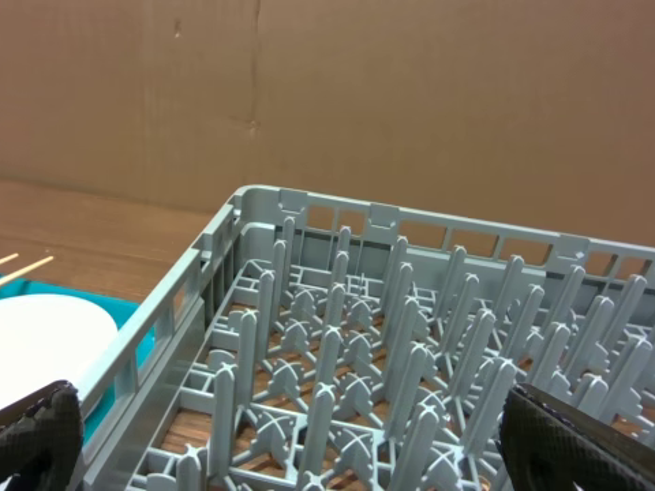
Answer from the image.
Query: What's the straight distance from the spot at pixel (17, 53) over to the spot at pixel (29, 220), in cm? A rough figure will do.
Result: 23 centimetres
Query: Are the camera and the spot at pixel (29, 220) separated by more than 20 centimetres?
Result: yes
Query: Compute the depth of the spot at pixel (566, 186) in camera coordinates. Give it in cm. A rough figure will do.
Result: 58 centimetres
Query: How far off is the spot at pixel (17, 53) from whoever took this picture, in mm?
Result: 556 millimetres
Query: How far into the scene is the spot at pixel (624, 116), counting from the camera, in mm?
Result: 538 millimetres
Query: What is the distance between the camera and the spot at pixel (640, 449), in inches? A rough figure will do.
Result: 3 inches
